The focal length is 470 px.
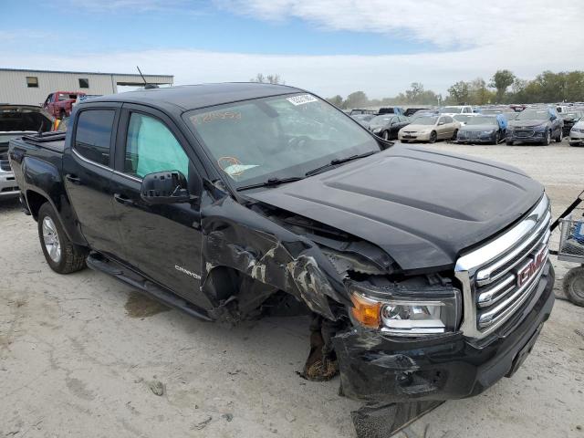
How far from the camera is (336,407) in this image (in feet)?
9.29

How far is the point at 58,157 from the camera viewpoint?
179 inches

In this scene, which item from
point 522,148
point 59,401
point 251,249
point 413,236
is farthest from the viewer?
point 522,148

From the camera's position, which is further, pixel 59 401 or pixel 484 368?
pixel 59 401

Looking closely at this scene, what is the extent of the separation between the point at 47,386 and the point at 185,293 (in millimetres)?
1095

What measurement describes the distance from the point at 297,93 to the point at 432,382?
2797 millimetres

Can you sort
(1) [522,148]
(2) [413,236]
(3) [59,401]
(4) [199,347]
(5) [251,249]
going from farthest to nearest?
(1) [522,148] → (4) [199,347] → (3) [59,401] → (5) [251,249] → (2) [413,236]

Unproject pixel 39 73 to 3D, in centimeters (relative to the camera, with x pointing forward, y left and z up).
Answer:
(4628, 2493, 1438)

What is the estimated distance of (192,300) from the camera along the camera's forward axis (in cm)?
333

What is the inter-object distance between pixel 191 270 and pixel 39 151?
9.27 feet

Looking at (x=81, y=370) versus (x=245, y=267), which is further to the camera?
(x=81, y=370)

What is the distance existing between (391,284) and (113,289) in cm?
352

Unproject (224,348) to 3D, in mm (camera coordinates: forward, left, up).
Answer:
(3549, 515, -978)

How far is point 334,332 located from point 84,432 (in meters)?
1.60

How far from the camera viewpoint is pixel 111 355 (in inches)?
139

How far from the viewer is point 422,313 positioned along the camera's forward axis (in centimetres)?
212

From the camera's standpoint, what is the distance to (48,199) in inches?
187

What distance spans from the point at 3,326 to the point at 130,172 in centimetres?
188

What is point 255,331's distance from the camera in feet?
12.3

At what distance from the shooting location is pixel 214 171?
2.96 meters

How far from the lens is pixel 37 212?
540 cm

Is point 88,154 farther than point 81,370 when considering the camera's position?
Yes

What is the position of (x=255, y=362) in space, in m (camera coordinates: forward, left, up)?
(3.34, 0.26, -1.03)
